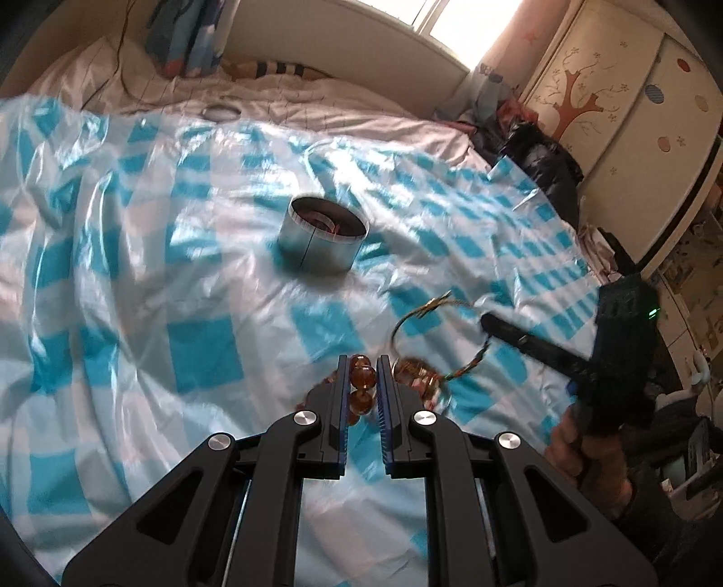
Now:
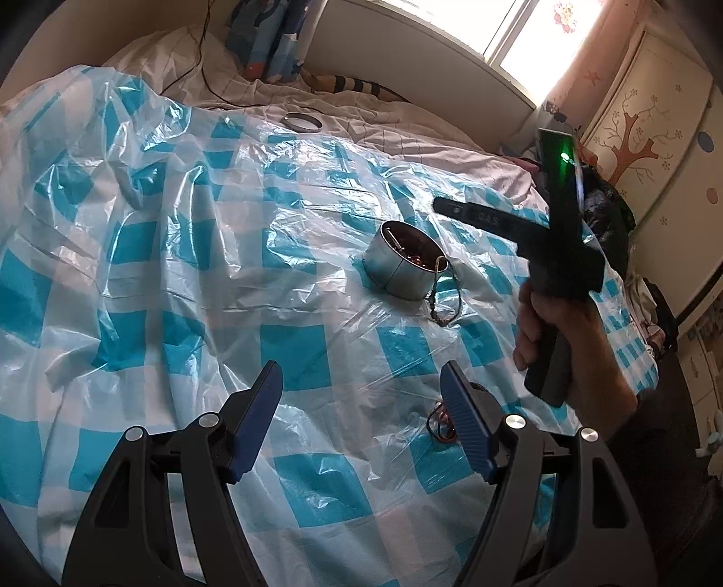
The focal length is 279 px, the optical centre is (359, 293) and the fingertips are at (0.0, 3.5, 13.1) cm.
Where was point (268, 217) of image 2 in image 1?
[175, 213]
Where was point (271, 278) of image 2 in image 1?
[174, 274]
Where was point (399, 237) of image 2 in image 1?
[309, 212]
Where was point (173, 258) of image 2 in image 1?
[85, 272]
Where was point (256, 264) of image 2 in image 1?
[160, 262]
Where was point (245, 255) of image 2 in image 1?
[149, 255]
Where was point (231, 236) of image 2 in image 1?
[137, 239]
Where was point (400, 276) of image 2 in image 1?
[313, 251]
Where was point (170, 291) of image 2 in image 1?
[83, 305]
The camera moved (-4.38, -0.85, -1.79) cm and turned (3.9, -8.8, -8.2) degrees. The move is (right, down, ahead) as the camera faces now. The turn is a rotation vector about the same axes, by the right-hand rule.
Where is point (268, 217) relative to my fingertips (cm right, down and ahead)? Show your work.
In image 1: (175, 213)
Lens distortion: too large to triangulate
Estimated depth ≈ 29.2 cm
Right of the camera ≈ -10.1 cm
Down from the camera ≈ -8.6 cm
From the fingertips = (right, down, depth) - fingertips = (-10.1, -8.6, 29.2) - (0.0, 3.5, 13.1) = (-10.1, -12.1, 16.1) cm
Between the fingers? no
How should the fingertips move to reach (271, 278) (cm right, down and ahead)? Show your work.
In image 1: (174, 274)
Lens distortion: too large to triangulate
Estimated depth ≈ 24.4 cm
Right of the camera ≈ -8.0 cm
Down from the camera ≈ -1.4 cm
From the fingertips = (right, down, depth) - fingertips = (-8.0, -1.4, 24.4) - (0.0, 3.5, 13.1) = (-8.0, -4.9, 11.3) cm
Between the fingers? no
